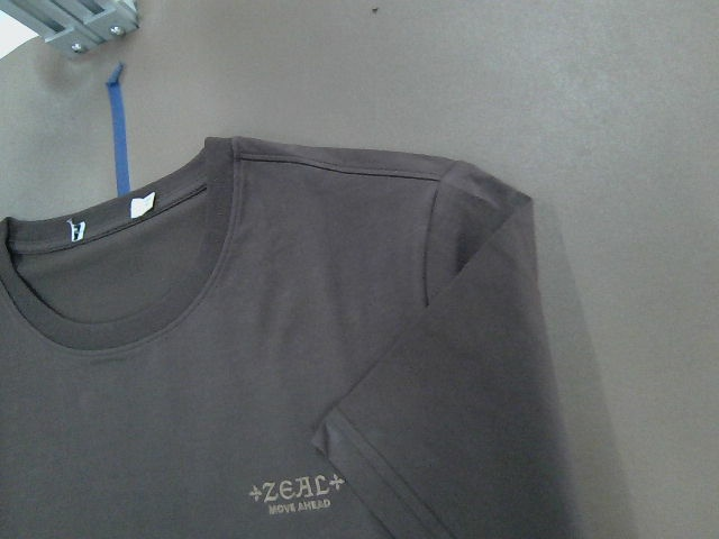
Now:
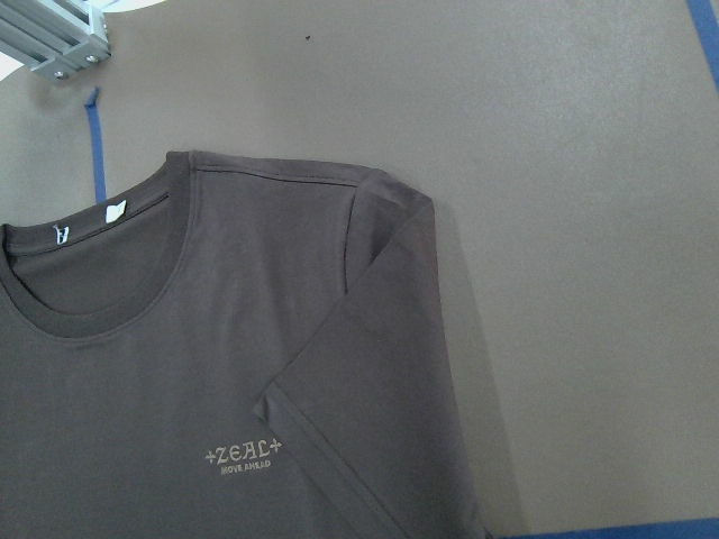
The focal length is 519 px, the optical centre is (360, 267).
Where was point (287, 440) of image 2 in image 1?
[351, 477]
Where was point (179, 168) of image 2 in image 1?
[219, 157]
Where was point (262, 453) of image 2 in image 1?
[320, 490]
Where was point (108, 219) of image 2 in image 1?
[133, 214]
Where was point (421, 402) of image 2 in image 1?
[521, 436]
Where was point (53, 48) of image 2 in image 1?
[73, 16]
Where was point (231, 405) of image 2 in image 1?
[283, 434]
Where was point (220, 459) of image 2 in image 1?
[268, 497]
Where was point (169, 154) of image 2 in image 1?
[207, 140]
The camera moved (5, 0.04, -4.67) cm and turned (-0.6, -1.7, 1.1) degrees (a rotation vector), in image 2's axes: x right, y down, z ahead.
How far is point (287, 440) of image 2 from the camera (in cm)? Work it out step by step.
Match in image 1: (351, 477)
Lens distortion: small
With the camera's turn undone = (351, 477) rotated by (0.6, 1.7, -1.1) degrees = (370, 471)
Shift in x = 370 − 287 = 83 px
Pixels from centre = 370 − 360 = 10 px
Depth = (focal length × move right − pixels from centre × move ahead) ÷ shift = (519 × 5 − 10 × (-4.67)) ÷ 83 = (2595 − (-46.7)) ÷ 83 = 2641.7 ÷ 83 = 31.8 cm
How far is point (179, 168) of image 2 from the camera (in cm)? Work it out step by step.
Match in image 1: (219, 157)
Lens distortion: small
With the camera's turn undone = (219, 157) rotated by (0.6, 1.7, -1.1) degrees = (233, 155)
Shift in x = 233 − 179 = 54 px
Pixels from centre = 233 − 360 = -127 px
Depth = (focal length × move right − pixels from centre × move ahead) ÷ shift = (519 × 5 − (-127) × (-4.67)) ÷ 54 = (2595 − 593.09) ÷ 54 = 2001.91 ÷ 54 = 37.1 cm
